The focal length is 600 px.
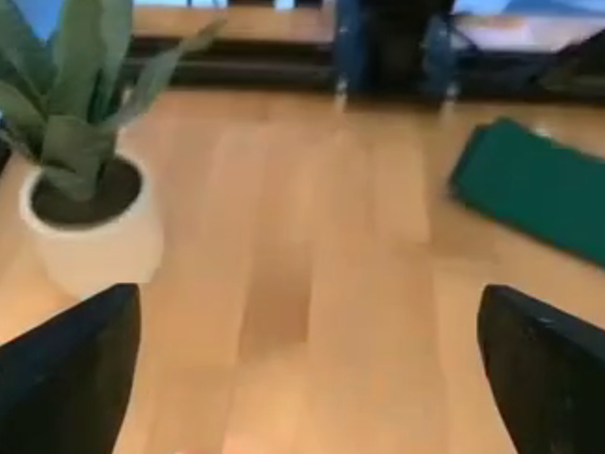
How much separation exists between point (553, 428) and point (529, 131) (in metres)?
0.519

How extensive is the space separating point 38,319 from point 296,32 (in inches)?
16.61

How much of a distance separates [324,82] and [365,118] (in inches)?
2.34

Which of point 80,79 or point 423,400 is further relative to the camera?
point 423,400

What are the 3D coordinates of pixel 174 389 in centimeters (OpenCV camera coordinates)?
(-8.7, 10.9, 40.1)

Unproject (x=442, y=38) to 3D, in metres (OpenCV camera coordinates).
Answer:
(0.143, -0.196, 0.629)

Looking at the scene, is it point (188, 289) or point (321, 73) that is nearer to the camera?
point (188, 289)

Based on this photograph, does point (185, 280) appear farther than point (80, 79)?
Yes

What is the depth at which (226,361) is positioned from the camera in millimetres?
417

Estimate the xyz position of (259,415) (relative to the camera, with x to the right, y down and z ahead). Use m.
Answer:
(-0.028, 0.122, 0.392)

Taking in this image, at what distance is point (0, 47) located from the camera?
351 millimetres

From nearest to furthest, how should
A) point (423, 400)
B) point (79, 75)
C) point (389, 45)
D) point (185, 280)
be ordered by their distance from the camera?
point (79, 75) → point (423, 400) → point (185, 280) → point (389, 45)

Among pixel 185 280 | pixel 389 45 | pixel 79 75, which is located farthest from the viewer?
pixel 389 45

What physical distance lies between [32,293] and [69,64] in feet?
0.644

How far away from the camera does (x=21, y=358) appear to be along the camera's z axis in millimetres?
72

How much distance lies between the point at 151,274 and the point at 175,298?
0.031 meters

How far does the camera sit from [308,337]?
43.2 cm

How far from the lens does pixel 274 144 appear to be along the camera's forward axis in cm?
56.9

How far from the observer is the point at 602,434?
0.076 m

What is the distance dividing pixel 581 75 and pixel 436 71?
0.486ft

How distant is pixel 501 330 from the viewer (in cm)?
9.9

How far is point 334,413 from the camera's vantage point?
396 mm

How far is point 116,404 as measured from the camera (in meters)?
0.091
